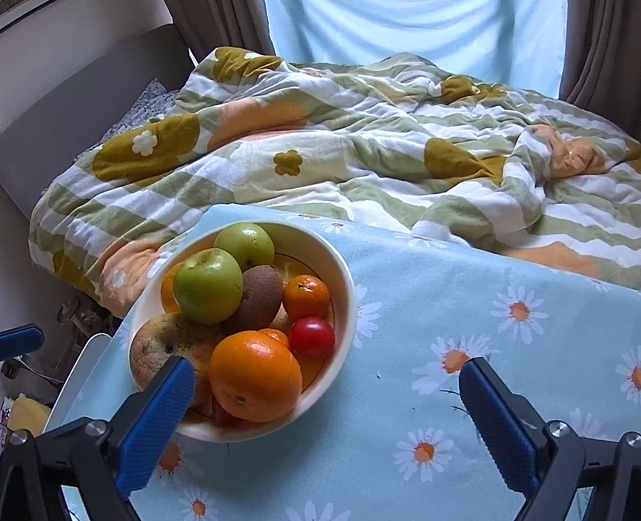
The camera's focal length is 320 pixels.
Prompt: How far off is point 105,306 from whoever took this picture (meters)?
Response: about 0.68 m

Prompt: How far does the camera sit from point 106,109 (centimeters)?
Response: about 96 cm

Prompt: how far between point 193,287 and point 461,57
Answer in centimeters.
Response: about 141 cm

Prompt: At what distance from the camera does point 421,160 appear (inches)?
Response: about 24 in

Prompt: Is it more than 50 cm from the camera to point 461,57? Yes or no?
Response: yes

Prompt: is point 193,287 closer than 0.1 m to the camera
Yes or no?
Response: no

